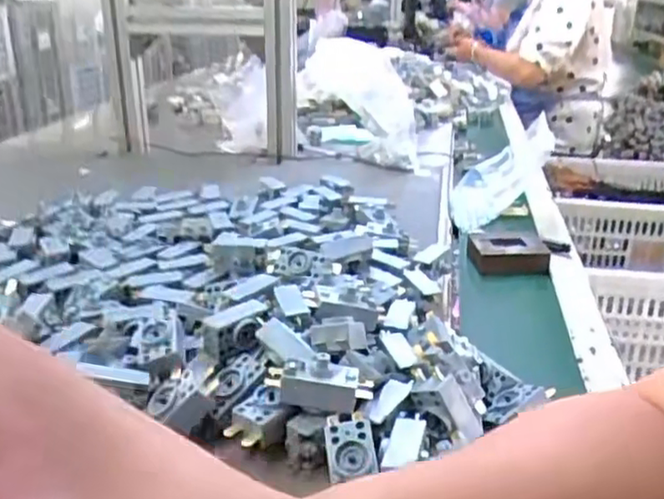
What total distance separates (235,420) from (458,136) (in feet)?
3.210

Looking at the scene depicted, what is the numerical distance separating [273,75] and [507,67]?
82.8 centimetres

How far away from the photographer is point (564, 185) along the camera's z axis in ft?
4.628

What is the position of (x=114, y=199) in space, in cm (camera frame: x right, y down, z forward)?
(-24.3, -5.6, 74.5)

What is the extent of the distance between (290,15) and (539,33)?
2.653 ft

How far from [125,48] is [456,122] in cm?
63.3

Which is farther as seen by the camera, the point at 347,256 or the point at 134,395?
the point at 347,256

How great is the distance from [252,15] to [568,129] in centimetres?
110.8

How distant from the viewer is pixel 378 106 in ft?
3.259

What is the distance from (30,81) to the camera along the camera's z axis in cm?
236.2

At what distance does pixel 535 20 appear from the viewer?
1594 millimetres

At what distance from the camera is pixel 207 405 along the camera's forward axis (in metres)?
0.417

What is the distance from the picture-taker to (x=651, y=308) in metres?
1.024

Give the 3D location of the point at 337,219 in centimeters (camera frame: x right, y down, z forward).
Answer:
(0.5, -3.2, 71.1)

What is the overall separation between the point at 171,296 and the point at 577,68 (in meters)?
1.461

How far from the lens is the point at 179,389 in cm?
41.9

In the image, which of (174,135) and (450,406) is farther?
(174,135)

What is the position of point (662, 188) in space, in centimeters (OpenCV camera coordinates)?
(74.4, -13.7, 150.3)

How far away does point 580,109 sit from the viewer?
5.746ft

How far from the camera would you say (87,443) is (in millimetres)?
97

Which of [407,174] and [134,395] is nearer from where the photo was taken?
[134,395]

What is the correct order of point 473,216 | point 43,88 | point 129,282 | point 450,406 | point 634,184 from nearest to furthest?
point 450,406, point 129,282, point 473,216, point 634,184, point 43,88

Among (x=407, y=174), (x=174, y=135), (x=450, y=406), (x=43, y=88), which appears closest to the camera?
(x=450, y=406)
